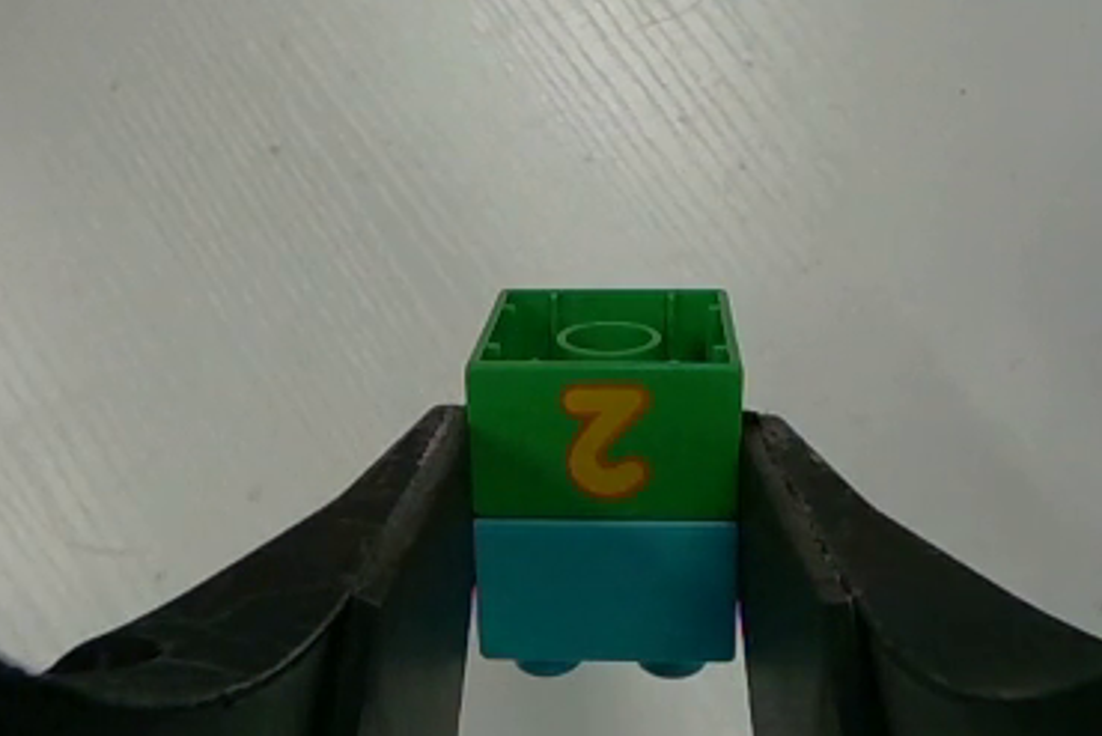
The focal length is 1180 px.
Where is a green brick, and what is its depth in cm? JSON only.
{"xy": [597, 353], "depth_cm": 14.3}
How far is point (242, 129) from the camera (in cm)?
26.6
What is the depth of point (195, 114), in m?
0.266
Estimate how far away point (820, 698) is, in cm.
8.3
